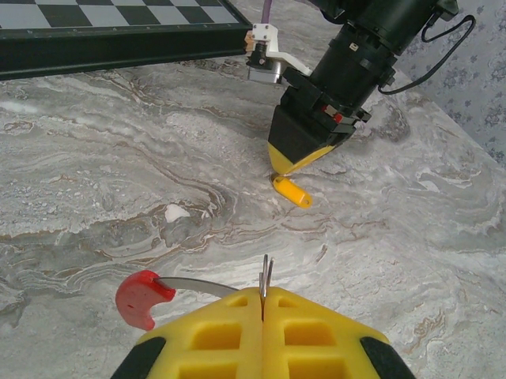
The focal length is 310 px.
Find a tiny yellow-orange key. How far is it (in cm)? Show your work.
Position in the image: (291, 192)
Edges: (272, 177), (311, 205)
Size in pixels = √((311 - 272)² + (205 - 177)²) = 48 px
Real size ≈ 5.3 cm
Distance from the camera = focal length · real size / size in pixels = 310 · 5.3 / 48 = 34.2 cm
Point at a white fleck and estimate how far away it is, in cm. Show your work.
Position in the image: (175, 212)
Edges: (164, 215), (184, 208)
Size in pixels = √((184 - 164)² + (215 - 208)²) = 21 px
Real size ≈ 1.9 cm
Distance from the camera = focal length · real size / size in pixels = 310 · 1.9 / 21 = 28.0 cm
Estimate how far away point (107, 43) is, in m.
0.336
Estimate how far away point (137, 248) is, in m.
0.252
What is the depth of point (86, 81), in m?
0.335
